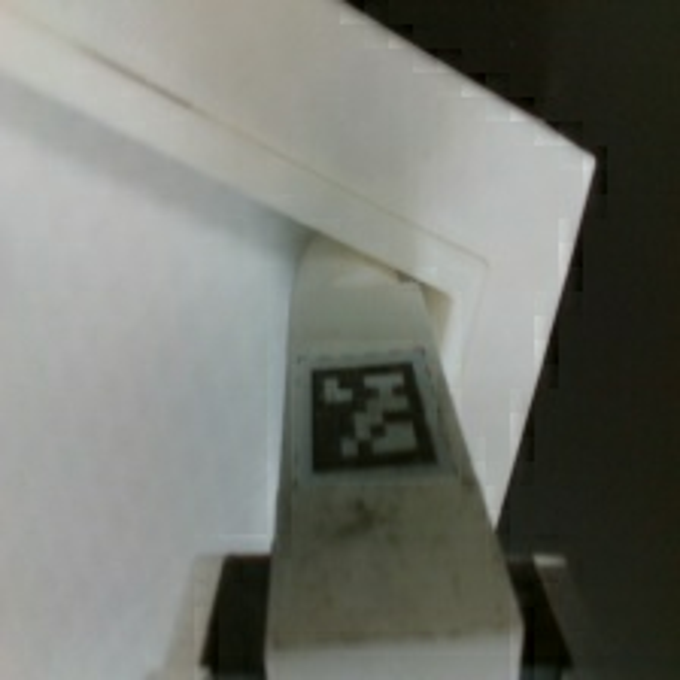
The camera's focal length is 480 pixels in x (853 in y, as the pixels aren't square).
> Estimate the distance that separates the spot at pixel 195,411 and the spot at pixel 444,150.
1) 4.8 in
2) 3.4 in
2)
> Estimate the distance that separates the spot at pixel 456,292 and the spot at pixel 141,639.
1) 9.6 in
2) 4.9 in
2)
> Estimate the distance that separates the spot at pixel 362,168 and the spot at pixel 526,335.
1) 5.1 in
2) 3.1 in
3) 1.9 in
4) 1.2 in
3)
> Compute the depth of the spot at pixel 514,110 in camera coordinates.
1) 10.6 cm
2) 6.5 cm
1)
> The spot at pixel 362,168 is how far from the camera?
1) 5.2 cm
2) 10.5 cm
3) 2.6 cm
2)
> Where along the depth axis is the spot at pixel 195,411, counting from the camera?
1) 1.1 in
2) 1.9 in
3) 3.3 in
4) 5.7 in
4)
